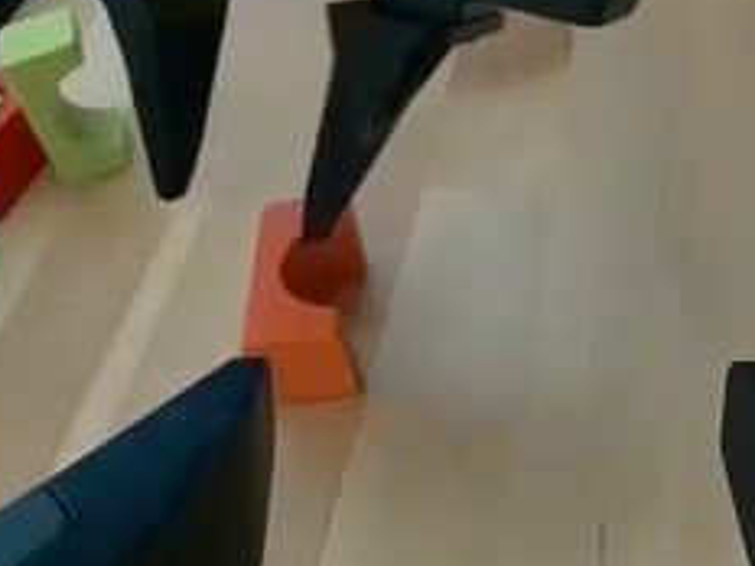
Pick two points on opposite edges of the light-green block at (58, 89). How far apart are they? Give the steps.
Physical size ≈ 6.7 cm
Edges: (25, 21), (103, 178)
Size in the image = √((103 − 25)² + (178 − 21)²) = 175 px
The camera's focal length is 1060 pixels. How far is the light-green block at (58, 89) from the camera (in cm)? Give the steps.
Depth = focal length × physical size ÷ size in the image = 1060 × 6.7 ÷ 175 = 40.6 cm
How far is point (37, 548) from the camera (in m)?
0.066
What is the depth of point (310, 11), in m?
0.484
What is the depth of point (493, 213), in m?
0.366
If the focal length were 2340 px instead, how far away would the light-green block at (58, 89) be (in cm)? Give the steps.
Depth = focal length × physical size ÷ size in the image = 2340 × 6.7 ÷ 175 = 89.6 cm
